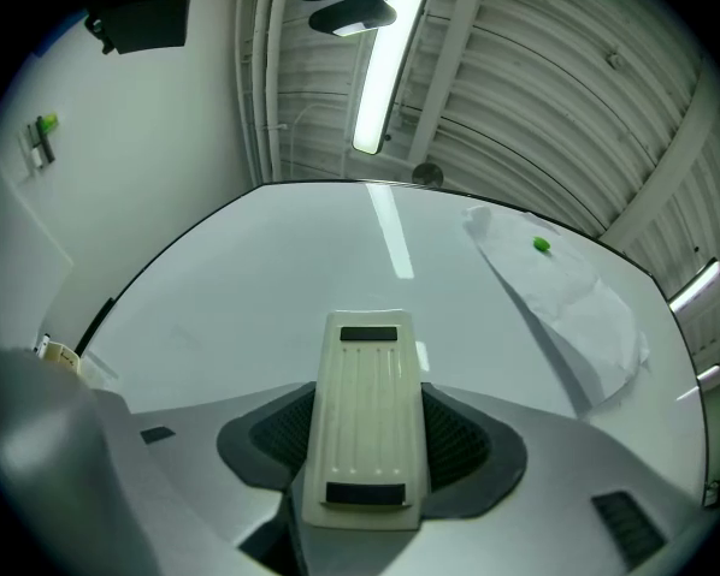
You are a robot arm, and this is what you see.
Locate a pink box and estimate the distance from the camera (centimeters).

Can't see any pink box

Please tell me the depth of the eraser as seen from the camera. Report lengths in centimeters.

~8.0 cm

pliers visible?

No

